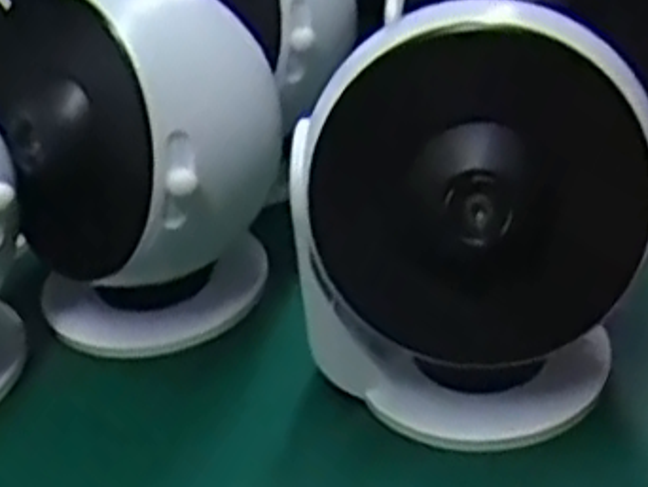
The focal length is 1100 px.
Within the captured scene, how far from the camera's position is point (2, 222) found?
13.75 inches

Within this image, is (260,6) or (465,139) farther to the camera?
(260,6)

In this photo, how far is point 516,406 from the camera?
343 millimetres

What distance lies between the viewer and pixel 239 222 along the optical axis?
0.374 meters

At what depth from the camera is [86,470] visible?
1.258ft

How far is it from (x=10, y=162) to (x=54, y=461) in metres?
0.105

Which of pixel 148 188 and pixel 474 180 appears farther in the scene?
pixel 148 188

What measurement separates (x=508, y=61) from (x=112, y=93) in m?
0.125

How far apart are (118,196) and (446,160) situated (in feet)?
0.365

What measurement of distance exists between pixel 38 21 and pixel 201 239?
0.093 metres

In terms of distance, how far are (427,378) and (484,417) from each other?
0.079 ft

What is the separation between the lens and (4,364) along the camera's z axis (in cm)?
40.0

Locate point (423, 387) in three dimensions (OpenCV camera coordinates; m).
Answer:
(0.032, 0.047, 0.354)

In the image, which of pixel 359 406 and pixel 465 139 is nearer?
pixel 465 139

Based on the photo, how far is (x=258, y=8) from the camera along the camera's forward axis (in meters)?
0.422

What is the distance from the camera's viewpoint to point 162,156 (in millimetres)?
340

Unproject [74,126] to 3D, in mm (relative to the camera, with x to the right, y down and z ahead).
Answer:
(-81, -38, 362)

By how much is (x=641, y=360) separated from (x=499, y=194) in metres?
0.109

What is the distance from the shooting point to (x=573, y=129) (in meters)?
0.301

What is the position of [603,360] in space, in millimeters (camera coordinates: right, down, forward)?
(92, 39, 356)

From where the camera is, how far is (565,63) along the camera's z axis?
0.297m

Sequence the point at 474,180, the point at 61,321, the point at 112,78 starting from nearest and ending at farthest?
the point at 474,180
the point at 112,78
the point at 61,321

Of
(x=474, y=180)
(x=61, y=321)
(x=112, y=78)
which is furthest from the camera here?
(x=61, y=321)
